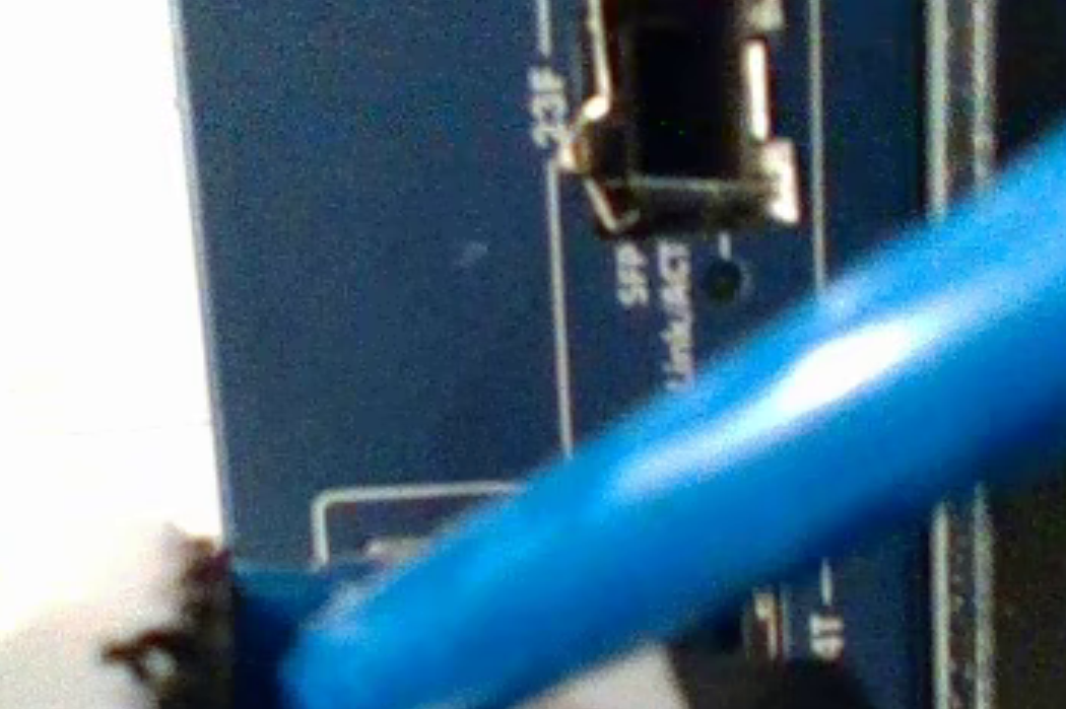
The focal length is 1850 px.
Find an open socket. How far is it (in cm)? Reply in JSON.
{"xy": [683, 89], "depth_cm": 11.4}
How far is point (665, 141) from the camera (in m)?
0.115
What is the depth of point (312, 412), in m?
0.120
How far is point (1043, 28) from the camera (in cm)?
10.2
